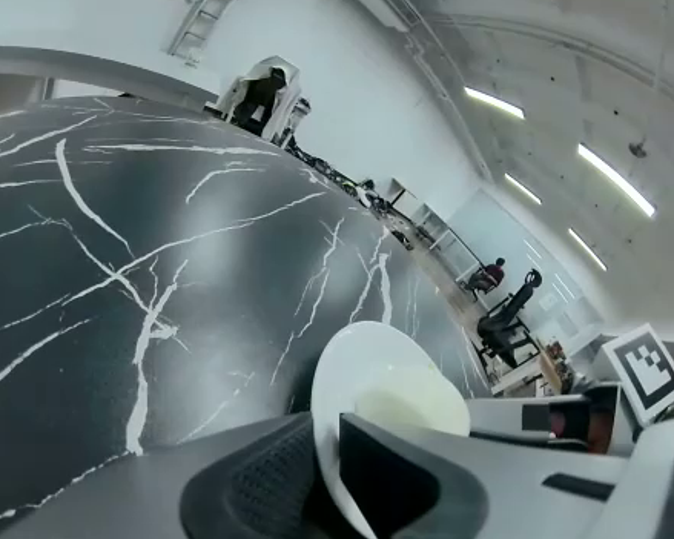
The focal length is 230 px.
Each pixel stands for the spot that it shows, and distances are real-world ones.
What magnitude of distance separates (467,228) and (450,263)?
4.303ft

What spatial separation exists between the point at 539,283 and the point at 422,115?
4.401 m

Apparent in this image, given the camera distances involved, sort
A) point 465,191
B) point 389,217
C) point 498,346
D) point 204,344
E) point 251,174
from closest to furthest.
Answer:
point 204,344
point 251,174
point 498,346
point 389,217
point 465,191

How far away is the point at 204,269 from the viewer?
0.474 ft

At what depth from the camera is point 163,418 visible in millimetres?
70

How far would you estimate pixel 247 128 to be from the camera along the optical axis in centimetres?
223.5

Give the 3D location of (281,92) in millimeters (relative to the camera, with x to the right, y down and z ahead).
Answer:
(-503, -1703, 1957)

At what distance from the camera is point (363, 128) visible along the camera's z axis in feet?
14.389

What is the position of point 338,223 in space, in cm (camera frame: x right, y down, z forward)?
(0.3, -7.6, 38.3)

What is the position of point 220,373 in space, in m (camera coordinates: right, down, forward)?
(-0.059, 0.052, 0.101)

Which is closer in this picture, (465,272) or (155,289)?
(155,289)

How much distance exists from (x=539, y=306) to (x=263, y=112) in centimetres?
682.4

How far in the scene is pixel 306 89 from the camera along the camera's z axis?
3535mm

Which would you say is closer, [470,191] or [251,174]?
[251,174]

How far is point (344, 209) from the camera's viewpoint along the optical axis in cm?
46.7

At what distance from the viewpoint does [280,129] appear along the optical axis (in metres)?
2.238

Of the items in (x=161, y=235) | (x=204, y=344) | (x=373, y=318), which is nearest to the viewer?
(x=204, y=344)

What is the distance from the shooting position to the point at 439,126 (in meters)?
4.874

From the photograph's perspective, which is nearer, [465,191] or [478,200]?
[478,200]

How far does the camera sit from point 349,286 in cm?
25.1

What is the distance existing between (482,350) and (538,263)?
4.591 metres

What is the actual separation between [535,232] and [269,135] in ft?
21.284

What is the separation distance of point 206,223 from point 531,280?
272.7 centimetres
